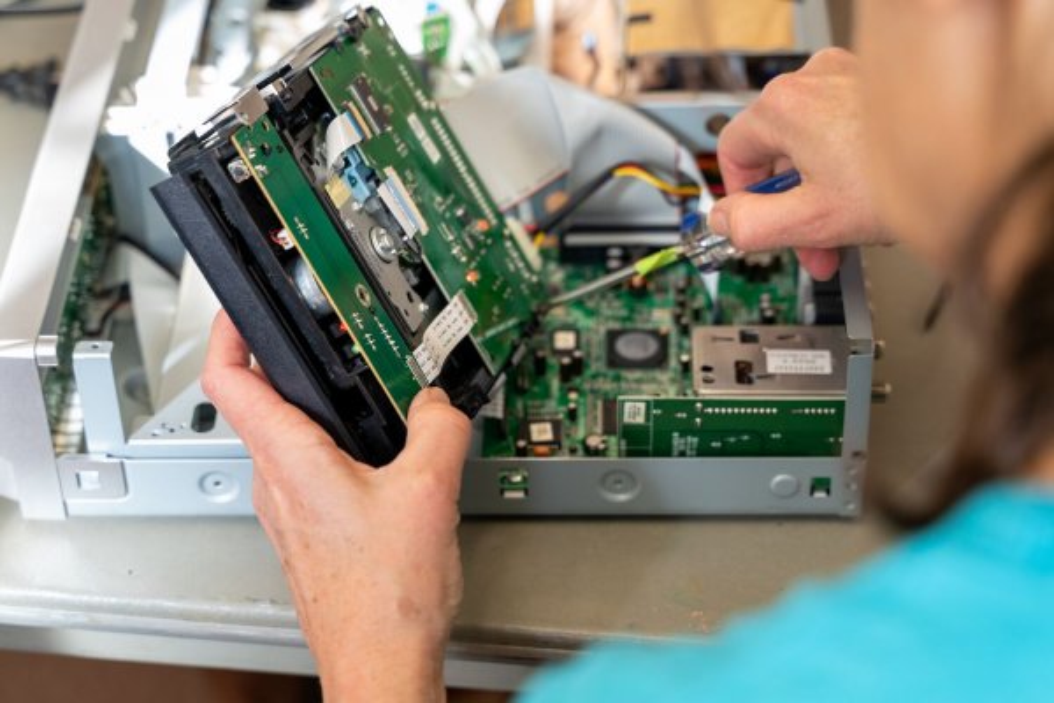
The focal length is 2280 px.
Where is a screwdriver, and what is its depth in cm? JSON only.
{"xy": [687, 250], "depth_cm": 102.8}
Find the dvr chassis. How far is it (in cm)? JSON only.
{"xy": [557, 489], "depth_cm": 99.9}
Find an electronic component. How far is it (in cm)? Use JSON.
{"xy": [770, 361], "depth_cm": 100.0}
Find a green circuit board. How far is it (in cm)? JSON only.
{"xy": [659, 378], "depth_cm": 102.7}
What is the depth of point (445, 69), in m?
1.165
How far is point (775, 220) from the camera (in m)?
0.963
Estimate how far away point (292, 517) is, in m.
0.922
